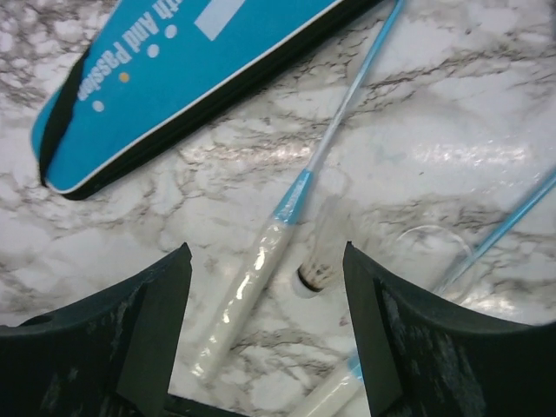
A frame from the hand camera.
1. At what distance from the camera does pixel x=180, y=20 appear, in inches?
Around 11.7 in
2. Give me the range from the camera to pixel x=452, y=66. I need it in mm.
Around 251 mm
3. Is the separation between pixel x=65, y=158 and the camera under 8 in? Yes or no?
No
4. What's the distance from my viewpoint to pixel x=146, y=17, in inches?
Around 12.0 in
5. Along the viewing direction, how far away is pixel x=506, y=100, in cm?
Around 24.2 cm
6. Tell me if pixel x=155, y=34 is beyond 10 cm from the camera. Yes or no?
Yes
